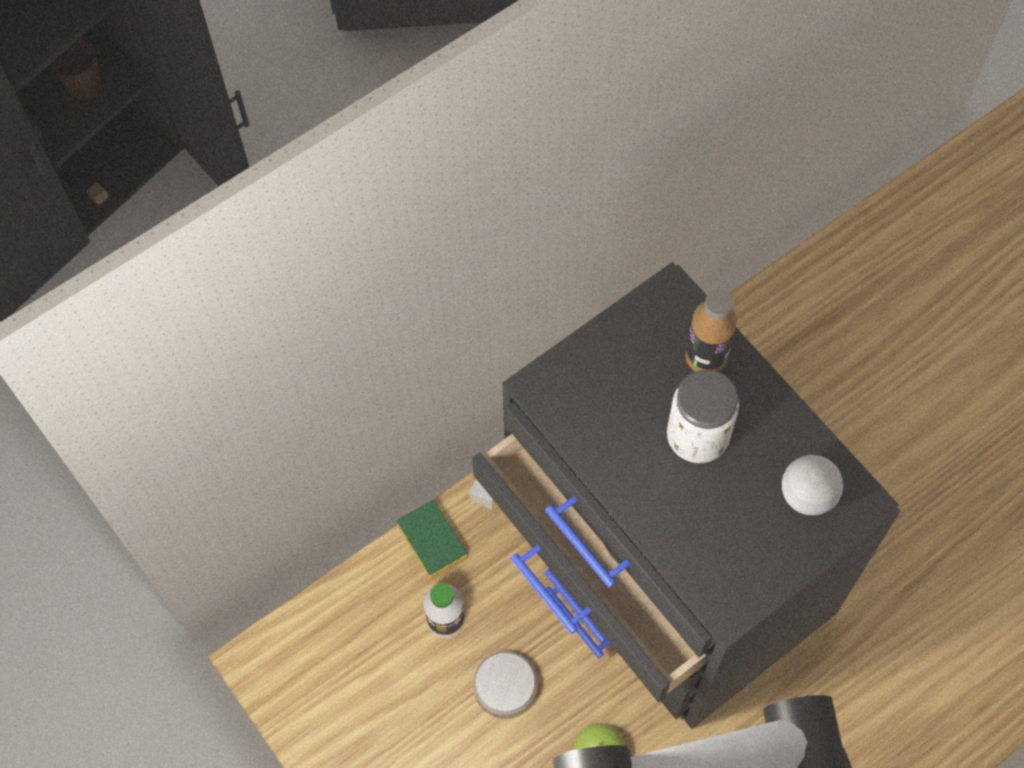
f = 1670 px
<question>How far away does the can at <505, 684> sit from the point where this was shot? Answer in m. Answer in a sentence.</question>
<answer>Relative to the camera, the can at <505, 684> sits at a depth of 2.20 metres.</answer>
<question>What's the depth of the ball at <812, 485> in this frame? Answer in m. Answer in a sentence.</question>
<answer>Relative to the camera, the ball at <812, 485> sits at a depth of 1.82 metres.</answer>
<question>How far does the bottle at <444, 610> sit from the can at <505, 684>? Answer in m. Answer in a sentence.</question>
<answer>Between the can at <505, 684> and the bottle at <444, 610>, the distance is 0.13 metres.</answer>
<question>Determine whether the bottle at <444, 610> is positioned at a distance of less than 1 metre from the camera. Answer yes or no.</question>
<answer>No</answer>
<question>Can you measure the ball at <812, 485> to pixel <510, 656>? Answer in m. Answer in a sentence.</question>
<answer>Pixel <510, 656> lies at a distance from the ball at <812, 485> of about 0.57 metres.</answer>
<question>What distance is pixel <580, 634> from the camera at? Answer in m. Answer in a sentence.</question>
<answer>In this image, the depth of pixel <580, 634> is roughly 2.21 metres.</answer>
